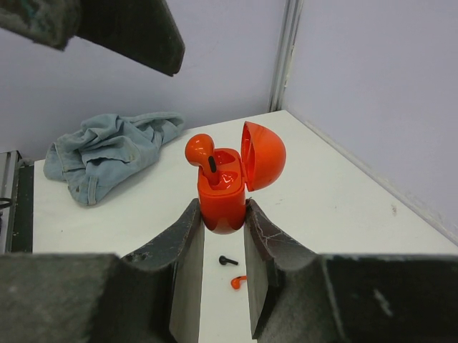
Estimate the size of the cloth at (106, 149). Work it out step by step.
True span ≈ 26.5 cm
Edge pixels: (63, 180), (159, 113)
Span in pixels = √((159 - 63)² + (180 - 113)²) = 117 px
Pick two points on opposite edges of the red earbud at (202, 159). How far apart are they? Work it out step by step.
True span ≈ 1.0 cm
Edge pixels: (189, 162), (214, 158)
Span in pixels = √((214 - 189)² + (162 - 158)²) = 25 px
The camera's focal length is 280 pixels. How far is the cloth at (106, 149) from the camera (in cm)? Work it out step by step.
Depth = focal length · true span / span in pixels = 280 · 26.5 / 117 = 63.4 cm
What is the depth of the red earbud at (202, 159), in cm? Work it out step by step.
Depth = focal length · true span / span in pixels = 280 · 1.0 / 25 = 11.2 cm
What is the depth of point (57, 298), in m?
0.031
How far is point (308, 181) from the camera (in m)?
0.636
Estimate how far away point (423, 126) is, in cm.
53.0
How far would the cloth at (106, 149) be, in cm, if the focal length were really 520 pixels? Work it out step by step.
Depth = focal length · true span / span in pixels = 520 · 26.5 / 117 = 117.8 cm
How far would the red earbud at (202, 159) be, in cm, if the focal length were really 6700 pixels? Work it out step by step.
Depth = focal length · true span / span in pixels = 6700 · 1.0 / 25 = 268.0 cm
